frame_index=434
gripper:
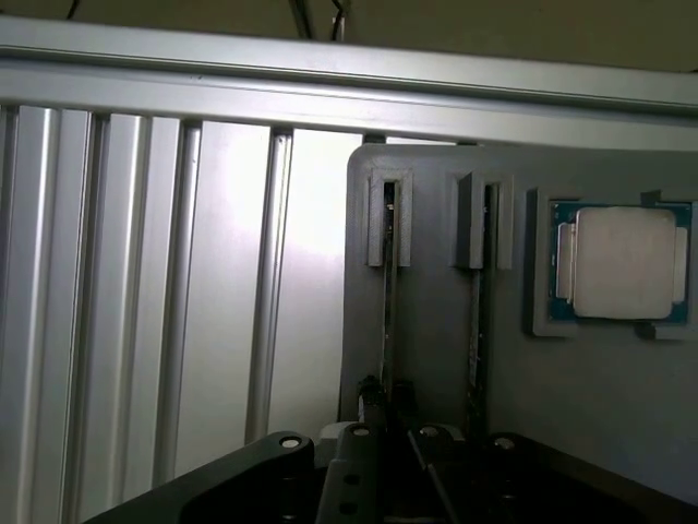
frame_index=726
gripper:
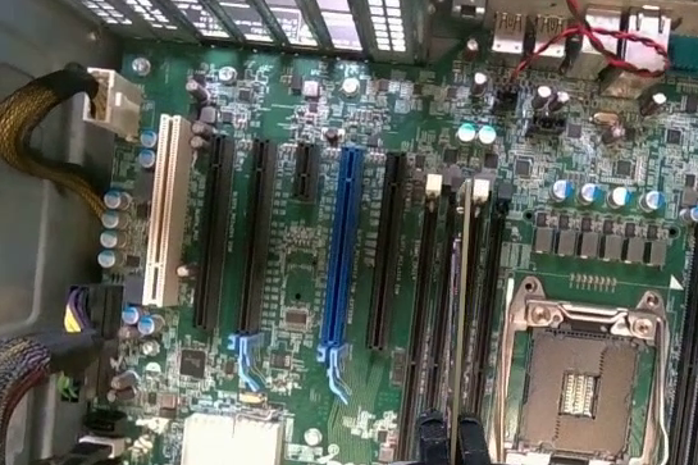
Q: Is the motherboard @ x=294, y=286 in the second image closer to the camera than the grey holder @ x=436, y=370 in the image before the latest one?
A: Nope
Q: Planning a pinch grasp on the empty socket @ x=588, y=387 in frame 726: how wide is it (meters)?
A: 0.046m
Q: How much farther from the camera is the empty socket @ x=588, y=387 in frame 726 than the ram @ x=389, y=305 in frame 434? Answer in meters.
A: 0.067m
